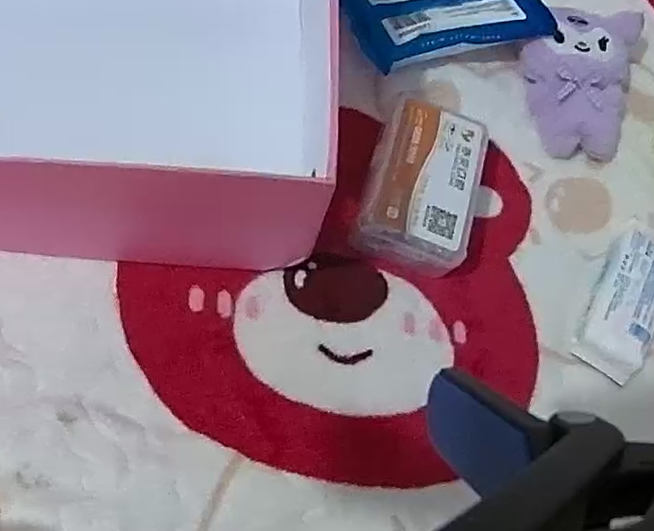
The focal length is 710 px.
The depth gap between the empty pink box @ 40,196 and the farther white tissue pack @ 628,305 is 98 mm.
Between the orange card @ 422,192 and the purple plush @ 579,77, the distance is 142 mm.
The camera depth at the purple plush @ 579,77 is 415 mm.
